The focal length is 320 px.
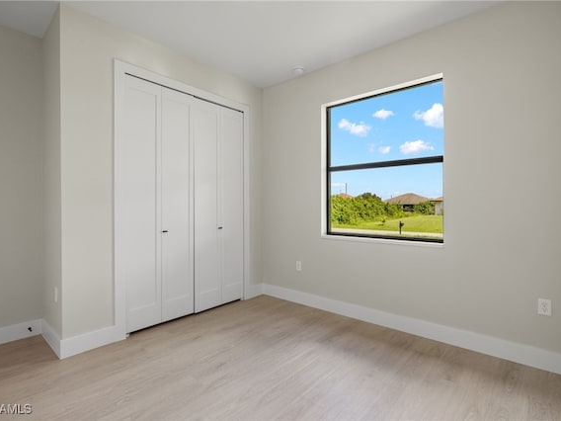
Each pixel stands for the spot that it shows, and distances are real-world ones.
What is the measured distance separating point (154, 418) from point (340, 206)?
8.45 ft

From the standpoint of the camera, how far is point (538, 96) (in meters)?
2.24

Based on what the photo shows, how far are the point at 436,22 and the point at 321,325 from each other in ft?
9.33

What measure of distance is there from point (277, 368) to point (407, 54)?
2855 mm

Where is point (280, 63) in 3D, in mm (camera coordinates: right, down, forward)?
(-5, -1569, 3383)

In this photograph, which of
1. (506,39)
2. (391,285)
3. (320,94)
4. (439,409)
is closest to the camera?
(439,409)

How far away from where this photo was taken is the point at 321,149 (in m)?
3.52

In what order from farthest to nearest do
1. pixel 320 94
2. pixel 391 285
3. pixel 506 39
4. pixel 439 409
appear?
pixel 320 94
pixel 391 285
pixel 506 39
pixel 439 409

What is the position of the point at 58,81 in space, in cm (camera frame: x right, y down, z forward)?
(-171, -99, 243)

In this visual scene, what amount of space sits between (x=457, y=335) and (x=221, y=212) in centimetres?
256

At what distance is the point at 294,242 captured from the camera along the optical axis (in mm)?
3799

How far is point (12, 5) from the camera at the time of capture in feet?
7.84

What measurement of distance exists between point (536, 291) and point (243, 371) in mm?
2154

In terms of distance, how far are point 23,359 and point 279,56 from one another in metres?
3.40

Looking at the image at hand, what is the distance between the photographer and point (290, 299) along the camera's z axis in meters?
3.81

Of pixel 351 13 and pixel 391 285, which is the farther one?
pixel 391 285

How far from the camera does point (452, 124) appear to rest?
262 cm

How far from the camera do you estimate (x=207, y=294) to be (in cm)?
346

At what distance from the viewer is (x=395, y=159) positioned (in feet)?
10.2

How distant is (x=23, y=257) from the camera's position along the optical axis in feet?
9.10

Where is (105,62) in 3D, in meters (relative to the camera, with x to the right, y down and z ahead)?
(-1.46, -1.23, 2.63)

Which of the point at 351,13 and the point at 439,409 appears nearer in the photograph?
the point at 439,409

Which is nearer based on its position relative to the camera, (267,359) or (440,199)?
(267,359)
